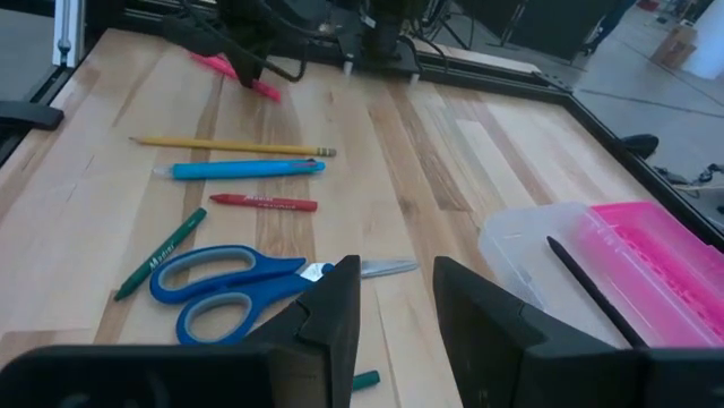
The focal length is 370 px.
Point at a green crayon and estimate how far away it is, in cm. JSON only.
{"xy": [165, 252], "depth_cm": 25.4}
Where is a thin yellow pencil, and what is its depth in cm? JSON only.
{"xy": [232, 145], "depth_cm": 35.2}
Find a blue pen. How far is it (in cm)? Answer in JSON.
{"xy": [240, 169], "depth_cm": 32.3}
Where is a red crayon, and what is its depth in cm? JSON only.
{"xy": [263, 202], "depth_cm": 31.1}
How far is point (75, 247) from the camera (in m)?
0.244
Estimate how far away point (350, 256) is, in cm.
10.6
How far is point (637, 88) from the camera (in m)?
3.738
